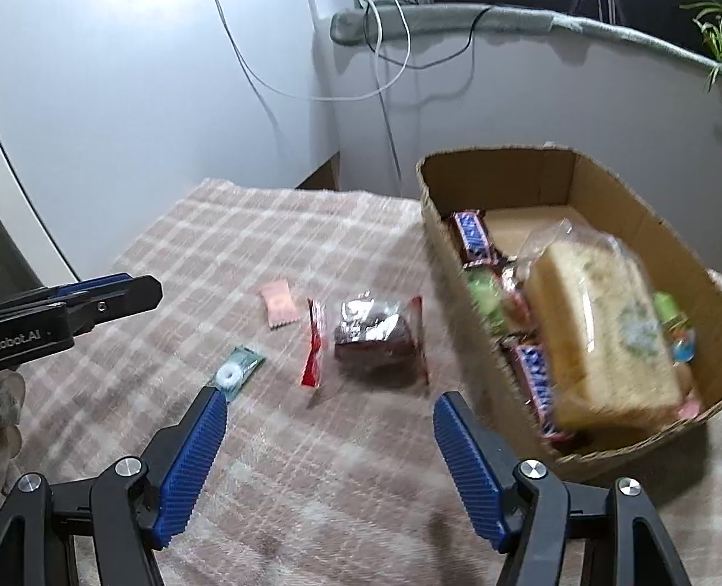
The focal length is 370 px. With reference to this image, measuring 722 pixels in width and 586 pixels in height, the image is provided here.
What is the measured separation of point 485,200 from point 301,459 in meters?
0.260

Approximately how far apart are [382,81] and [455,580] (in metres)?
0.745

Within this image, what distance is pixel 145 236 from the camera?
1.208 ft

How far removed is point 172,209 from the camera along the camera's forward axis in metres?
0.405

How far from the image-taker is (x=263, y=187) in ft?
1.946

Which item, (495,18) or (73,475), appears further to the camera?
(495,18)

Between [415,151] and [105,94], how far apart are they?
0.585 metres

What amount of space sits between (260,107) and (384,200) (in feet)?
1.102

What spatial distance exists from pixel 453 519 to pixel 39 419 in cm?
31.1

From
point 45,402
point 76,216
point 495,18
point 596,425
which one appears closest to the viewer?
point 596,425

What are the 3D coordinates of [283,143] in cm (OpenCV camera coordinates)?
(-13.6, -27.1, 61.2)

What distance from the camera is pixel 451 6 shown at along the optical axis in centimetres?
47.4

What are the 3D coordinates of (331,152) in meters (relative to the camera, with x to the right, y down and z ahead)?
(-0.060, -0.312, 0.766)

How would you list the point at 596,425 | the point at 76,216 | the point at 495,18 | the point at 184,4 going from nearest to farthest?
the point at 596,425, the point at 76,216, the point at 184,4, the point at 495,18

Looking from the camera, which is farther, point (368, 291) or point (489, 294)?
point (368, 291)

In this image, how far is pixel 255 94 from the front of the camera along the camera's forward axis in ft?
1.692

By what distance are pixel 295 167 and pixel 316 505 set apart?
0.622 meters

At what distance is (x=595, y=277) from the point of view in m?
0.168

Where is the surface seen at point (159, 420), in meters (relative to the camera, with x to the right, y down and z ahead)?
(-0.128, 0.082, 0.199)

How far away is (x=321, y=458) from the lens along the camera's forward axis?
0.581 feet

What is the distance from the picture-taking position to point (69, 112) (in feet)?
0.856

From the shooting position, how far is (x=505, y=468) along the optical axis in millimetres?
76

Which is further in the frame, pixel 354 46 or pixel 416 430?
pixel 354 46
